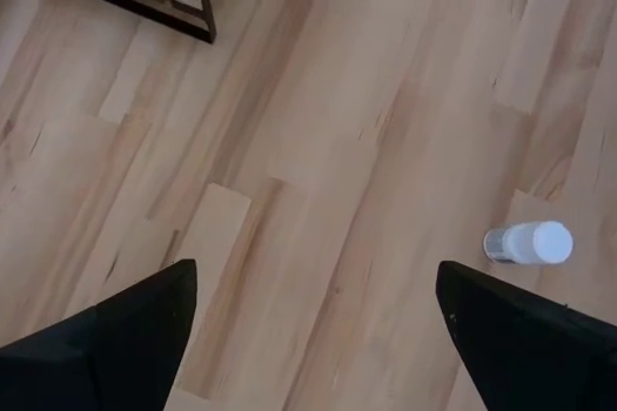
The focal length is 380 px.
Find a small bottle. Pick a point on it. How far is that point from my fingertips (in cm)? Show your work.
Where the fingertips would meet: pixel (324, 281), depth ≈ 11.0 cm
Small bottle: pixel (536, 242), depth ≈ 29.5 cm
Forward = object depth - fingertip depth = 29.5 - 11.0 = 18.5 cm
Right of the fingertips ≈ 18.3 cm
Down from the fingertips ≈ 0.2 cm
Straight-line distance = √(forward² + right² + down²) = √(18.5² + 18.3² + 0.2²) = 26.0 cm
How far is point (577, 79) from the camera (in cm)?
38.7
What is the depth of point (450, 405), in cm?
34.1
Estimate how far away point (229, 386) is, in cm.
32.8
